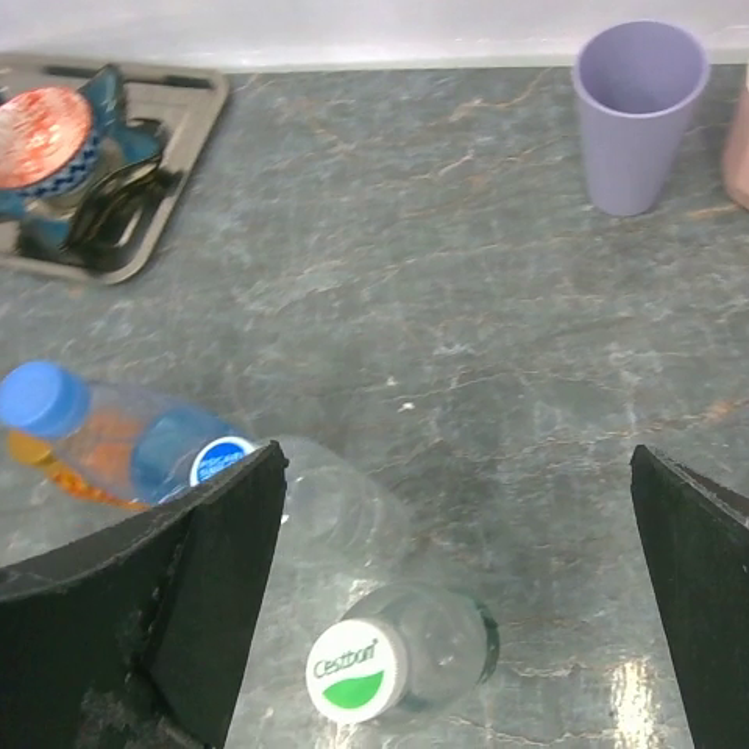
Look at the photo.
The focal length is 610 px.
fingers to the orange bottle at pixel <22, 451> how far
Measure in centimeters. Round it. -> Estimated at 36 cm.
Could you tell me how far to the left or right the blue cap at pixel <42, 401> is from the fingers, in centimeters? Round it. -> Roughly 18 cm left for the blue cap at pixel <42, 401>.
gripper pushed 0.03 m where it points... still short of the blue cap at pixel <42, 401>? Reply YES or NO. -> YES
